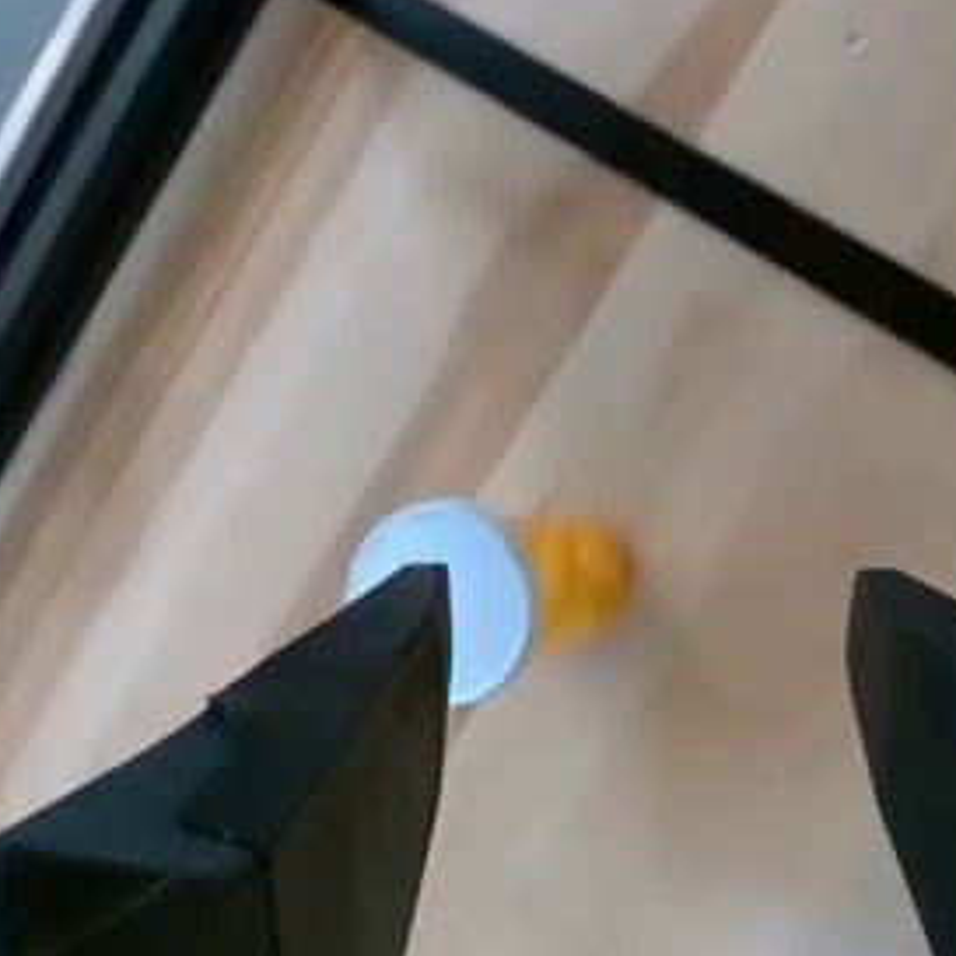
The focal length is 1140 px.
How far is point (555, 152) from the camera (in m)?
0.216
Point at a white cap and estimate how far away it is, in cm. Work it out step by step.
Pixel: (439, 534)
Endpoints: (384, 519), (522, 657)
Size in the image = √((522 − 384)² + (657 − 519)²) = 195 px
Real size ≈ 2.6 cm
Distance from the camera = focal length × real size / size in the image = 1140 × 2.6 / 195 = 15.2 cm
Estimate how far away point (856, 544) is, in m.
0.196
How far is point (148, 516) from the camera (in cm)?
23.5
